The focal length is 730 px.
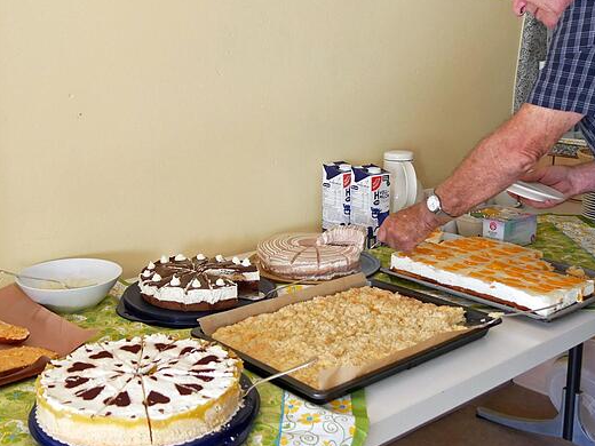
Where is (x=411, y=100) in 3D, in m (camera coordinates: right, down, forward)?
(0.35, -0.38, 2.26)

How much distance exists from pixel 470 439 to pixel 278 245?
1345mm

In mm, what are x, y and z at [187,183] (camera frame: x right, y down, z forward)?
(-265, -95, 1748)

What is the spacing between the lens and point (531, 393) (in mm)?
2959

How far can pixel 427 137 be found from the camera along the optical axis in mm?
2355

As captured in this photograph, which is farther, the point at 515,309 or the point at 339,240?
the point at 339,240

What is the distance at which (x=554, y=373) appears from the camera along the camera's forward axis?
2681 mm

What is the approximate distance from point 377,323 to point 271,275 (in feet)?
1.24

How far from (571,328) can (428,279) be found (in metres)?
0.33

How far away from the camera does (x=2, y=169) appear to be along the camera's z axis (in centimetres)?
145

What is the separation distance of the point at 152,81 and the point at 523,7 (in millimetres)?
812

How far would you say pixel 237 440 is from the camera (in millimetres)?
961

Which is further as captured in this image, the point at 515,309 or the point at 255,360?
the point at 515,309

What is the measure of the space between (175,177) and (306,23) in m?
0.54

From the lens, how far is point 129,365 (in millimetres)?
1058

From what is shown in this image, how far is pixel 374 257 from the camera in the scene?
5.93ft

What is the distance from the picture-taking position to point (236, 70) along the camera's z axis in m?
1.77

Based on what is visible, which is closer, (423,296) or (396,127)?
(423,296)

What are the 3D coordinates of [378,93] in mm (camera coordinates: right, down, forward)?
(237, -381, 2145)

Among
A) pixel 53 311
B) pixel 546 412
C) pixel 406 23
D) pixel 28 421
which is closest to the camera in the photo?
pixel 28 421

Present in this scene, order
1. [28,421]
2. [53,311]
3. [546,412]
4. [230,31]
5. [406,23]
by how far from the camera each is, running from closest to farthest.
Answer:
[28,421], [53,311], [230,31], [406,23], [546,412]

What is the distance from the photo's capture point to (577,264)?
1828mm

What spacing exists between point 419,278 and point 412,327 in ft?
1.09
